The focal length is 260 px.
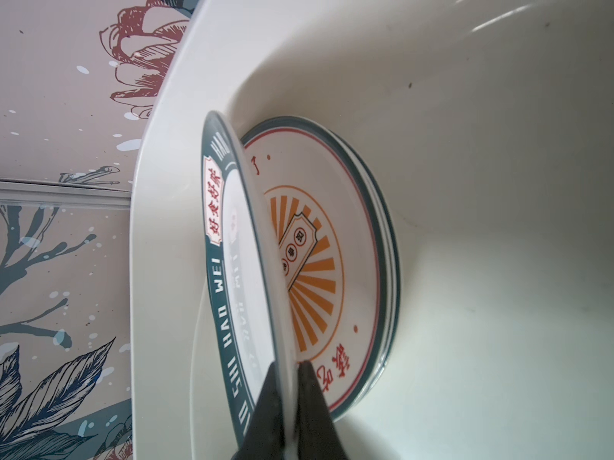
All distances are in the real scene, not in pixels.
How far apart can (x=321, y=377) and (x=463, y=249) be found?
97 millimetres

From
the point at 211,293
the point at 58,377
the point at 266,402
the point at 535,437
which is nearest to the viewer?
the point at 266,402

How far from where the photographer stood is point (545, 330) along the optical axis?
0.10m

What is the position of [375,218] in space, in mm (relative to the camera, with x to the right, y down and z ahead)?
(29, -5, 114)

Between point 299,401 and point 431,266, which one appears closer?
point 299,401

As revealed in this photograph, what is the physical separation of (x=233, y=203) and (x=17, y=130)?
17.45 inches

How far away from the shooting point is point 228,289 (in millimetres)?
179

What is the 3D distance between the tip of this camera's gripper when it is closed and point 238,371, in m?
0.09

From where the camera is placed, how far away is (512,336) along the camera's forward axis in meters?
0.10

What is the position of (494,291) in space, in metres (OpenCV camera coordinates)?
(0.075, 0.023, 0.109)

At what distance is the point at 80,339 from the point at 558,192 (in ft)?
2.59

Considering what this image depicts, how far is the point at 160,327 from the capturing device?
0.21 m

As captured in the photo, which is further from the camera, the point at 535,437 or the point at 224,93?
the point at 224,93

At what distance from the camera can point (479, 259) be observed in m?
0.11

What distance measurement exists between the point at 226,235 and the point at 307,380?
0.11 metres

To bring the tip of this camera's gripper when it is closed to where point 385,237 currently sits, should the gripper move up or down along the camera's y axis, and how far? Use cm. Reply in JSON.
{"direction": "up", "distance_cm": 4.6}

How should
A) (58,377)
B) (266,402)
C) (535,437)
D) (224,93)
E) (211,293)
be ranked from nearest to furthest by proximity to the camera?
(266,402) → (535,437) → (224,93) → (211,293) → (58,377)

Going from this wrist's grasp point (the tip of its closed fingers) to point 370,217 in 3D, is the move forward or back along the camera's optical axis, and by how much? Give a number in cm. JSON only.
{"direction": "forward", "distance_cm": 2.1}

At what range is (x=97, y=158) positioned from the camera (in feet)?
1.47

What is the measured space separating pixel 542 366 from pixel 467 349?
2.3cm

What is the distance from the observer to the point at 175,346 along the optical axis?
218mm

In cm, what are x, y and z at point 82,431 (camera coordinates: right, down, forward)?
(-49.1, 41.0, 53.8)

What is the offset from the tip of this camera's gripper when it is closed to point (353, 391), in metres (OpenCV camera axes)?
(0.029, 0.023, 0.031)

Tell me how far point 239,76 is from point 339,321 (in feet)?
0.45

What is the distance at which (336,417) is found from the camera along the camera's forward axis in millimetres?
132

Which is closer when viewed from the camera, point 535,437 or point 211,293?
point 535,437

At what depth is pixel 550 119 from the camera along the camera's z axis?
0.10 metres
